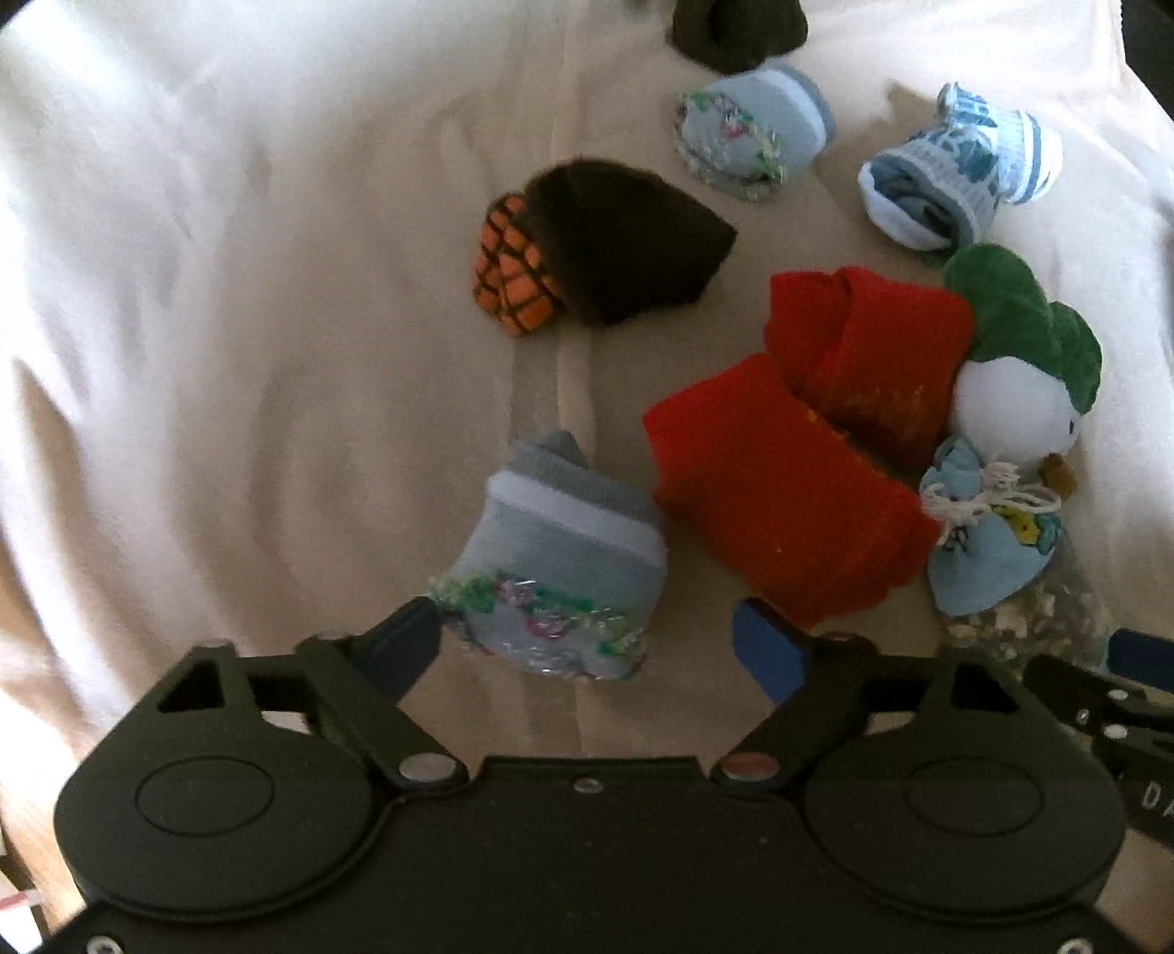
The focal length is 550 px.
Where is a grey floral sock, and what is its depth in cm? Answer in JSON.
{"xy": [558, 580], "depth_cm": 13.3}
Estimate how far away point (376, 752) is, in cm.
6.2
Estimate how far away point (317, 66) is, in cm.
18.4
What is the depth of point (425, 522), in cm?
16.2
